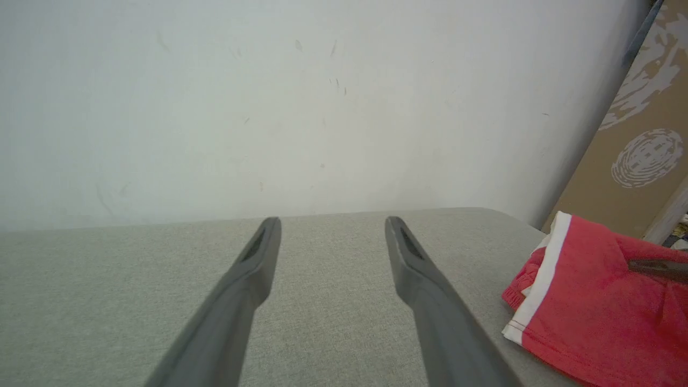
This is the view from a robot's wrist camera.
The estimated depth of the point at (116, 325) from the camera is one hundred ninety-eight millimetres.
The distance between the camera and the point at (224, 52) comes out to four hundred thirteen millimetres.
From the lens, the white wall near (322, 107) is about five hundred eight millimetres away.
